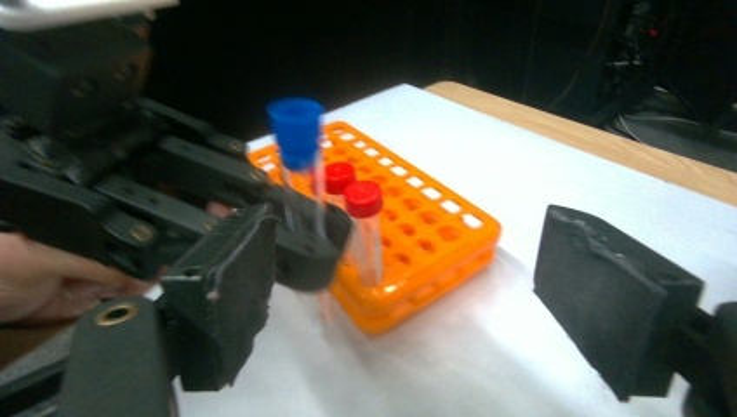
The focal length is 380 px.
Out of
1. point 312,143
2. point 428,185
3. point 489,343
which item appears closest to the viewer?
point 312,143

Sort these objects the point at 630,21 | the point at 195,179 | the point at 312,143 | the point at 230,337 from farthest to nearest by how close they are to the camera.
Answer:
the point at 630,21, the point at 195,179, the point at 312,143, the point at 230,337

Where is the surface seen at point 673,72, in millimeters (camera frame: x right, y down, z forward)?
(1325, -589, 1625)

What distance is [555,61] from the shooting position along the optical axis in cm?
138.0

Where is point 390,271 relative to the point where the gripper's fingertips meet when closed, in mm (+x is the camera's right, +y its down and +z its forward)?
(6, 36, 138)

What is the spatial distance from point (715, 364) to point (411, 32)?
60.92 inches

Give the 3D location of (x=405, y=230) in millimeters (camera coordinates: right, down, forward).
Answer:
(29, 17, 287)

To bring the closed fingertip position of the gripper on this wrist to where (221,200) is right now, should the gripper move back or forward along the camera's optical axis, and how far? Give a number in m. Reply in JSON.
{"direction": "forward", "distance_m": 0.056}

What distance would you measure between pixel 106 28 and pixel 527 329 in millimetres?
280

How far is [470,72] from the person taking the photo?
157.0cm

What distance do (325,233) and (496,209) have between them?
0.257 meters

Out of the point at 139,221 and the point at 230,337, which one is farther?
the point at 139,221

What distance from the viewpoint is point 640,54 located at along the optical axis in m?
1.597

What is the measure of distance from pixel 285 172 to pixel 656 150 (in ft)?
1.612

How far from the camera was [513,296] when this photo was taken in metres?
0.282

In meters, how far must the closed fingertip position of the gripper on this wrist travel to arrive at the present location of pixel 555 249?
0.042

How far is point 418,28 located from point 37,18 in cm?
152.5

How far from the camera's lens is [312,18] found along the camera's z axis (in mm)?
1094

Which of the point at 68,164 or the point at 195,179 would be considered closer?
the point at 68,164

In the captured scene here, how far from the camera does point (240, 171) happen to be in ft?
0.537

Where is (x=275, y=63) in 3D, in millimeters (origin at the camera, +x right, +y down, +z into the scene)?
(-260, -408, 1064)

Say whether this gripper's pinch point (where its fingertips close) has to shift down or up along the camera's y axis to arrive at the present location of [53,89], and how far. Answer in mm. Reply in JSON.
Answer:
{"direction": "up", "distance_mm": 45}

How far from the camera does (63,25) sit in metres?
0.119

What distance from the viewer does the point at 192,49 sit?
0.883 meters

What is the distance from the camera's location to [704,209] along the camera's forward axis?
1.093 feet

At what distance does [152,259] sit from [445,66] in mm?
1615

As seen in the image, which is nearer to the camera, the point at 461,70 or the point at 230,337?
the point at 230,337
